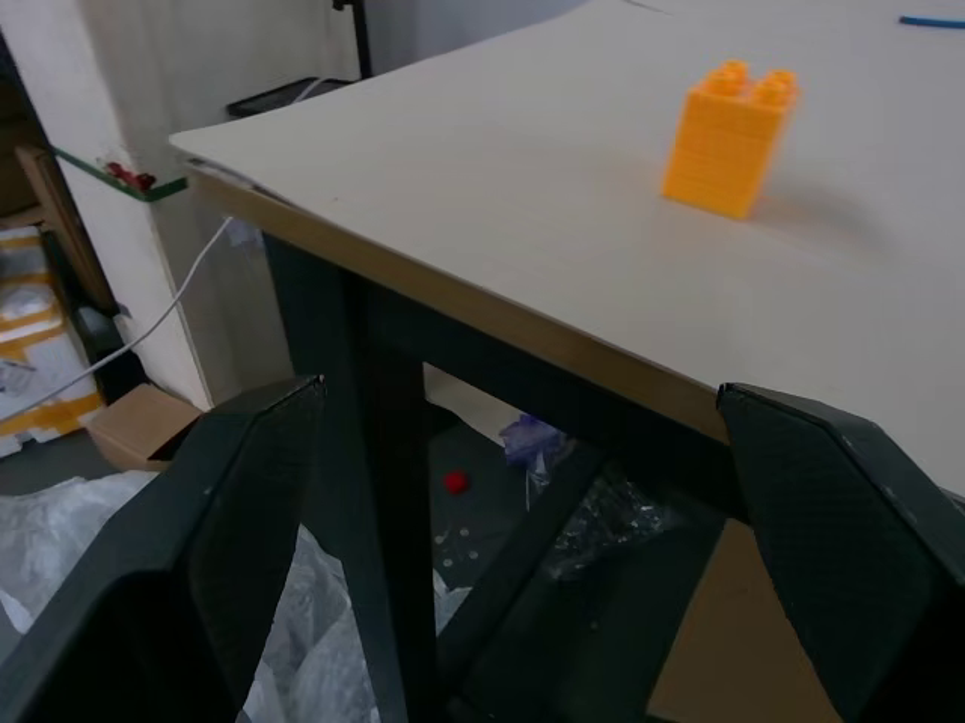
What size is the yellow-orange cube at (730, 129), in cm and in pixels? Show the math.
True span ≈ 5.2 cm
Edge pixels: (703, 210), (749, 75)
Span in the image = √((749 - 703)² + (210 - 75)²) = 143 px
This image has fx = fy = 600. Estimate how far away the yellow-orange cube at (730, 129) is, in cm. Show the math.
Distance = focal length · true span / span in the image = 600 · 5.2 / 143 = 21.8 cm
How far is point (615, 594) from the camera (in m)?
0.870
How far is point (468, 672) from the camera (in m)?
0.789
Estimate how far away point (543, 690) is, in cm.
78.9
